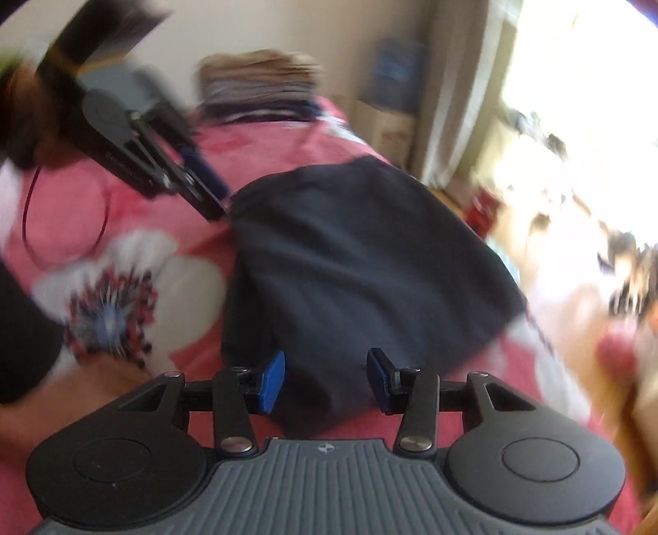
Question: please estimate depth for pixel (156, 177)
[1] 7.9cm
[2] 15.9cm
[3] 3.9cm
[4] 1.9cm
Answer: 2

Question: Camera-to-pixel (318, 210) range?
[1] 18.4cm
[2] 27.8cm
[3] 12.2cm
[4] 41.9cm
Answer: 2

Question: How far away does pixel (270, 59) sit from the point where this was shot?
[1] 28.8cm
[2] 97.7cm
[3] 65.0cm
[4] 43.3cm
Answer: 4

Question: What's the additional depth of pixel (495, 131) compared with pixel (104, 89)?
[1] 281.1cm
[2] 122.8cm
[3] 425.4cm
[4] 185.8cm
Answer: 2

